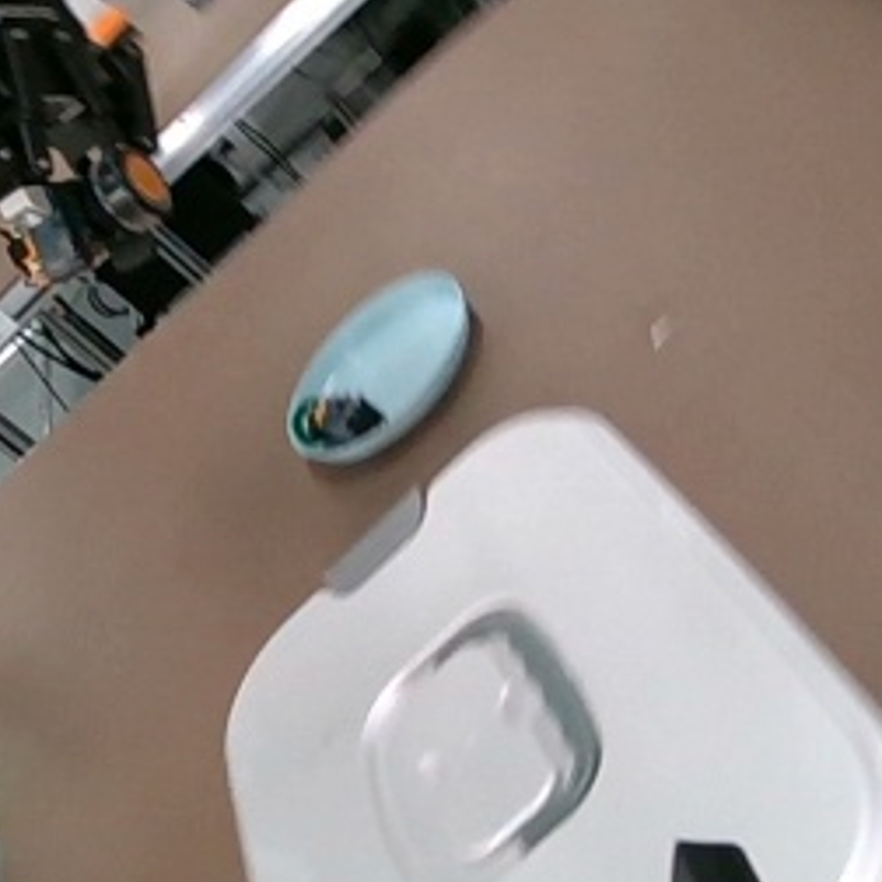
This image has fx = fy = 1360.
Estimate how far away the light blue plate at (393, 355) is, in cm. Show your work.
Physical span ≈ 18.3 cm
Edges: (308, 456), (458, 285)
Span in pixels = sqrt((458 - 308)^2 + (456 - 285)^2) = 227 px
Distance from the camera = focal length * physical span / span in pixels = 1360 * 18.3 / 227 = 109.6 cm
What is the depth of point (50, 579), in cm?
133.3
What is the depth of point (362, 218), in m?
1.368
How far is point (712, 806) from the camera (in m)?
0.431
